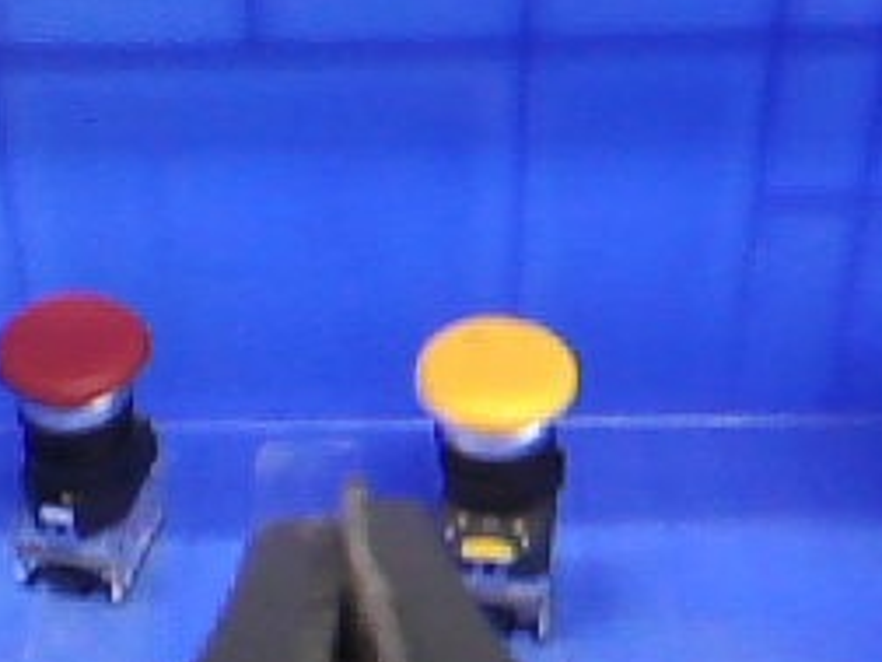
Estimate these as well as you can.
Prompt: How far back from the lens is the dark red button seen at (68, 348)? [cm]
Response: 42.4 centimetres

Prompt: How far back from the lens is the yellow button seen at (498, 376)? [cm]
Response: 40.9 centimetres

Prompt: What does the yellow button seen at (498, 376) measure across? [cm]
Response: 3.7 centimetres

